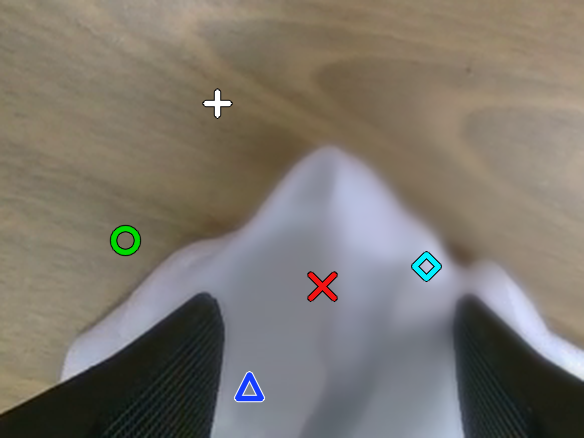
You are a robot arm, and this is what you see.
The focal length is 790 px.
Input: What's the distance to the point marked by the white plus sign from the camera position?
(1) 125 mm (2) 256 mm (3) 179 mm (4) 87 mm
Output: 3
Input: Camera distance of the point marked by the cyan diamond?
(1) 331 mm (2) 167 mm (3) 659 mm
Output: 2
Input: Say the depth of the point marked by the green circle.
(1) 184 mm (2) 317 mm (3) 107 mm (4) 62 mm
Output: 1
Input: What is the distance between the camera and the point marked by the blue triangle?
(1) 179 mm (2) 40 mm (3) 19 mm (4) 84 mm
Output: 1
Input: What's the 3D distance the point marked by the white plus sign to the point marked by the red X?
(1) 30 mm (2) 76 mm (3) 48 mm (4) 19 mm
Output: 3
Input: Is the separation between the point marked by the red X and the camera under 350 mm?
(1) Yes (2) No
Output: 1
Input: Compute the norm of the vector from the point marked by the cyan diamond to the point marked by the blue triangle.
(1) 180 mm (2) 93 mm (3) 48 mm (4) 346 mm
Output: 3
